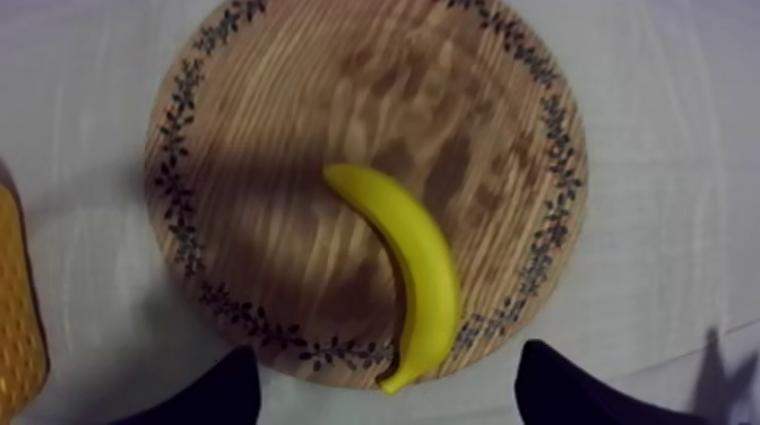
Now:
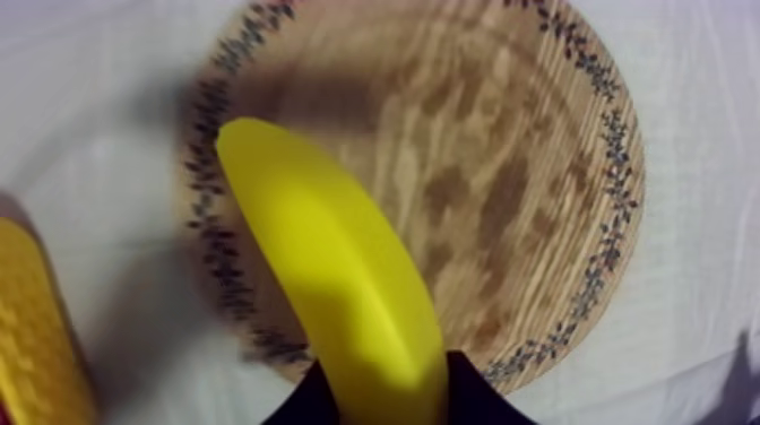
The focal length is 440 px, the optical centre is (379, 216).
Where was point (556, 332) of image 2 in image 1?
[504, 308]
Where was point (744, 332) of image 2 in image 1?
[713, 330]
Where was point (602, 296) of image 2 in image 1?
[550, 273]
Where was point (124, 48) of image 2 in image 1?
[118, 32]
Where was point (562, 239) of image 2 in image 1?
[506, 213]
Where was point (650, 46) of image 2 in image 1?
[589, 44]
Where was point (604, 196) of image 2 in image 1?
[547, 173]
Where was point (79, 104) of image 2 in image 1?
[72, 78]
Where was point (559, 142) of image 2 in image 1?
[500, 124]
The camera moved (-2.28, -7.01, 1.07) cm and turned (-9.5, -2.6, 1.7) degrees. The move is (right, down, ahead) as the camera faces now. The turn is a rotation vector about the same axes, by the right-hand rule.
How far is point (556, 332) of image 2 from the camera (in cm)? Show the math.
Match in image 1: (504, 308)
Lens distortion: too large to triangulate
Estimated depth ≈ 28.2 cm
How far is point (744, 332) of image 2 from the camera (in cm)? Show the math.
Match in image 1: (713, 330)
Lens distortion: too large to triangulate
Estimated depth ≈ 31.1 cm
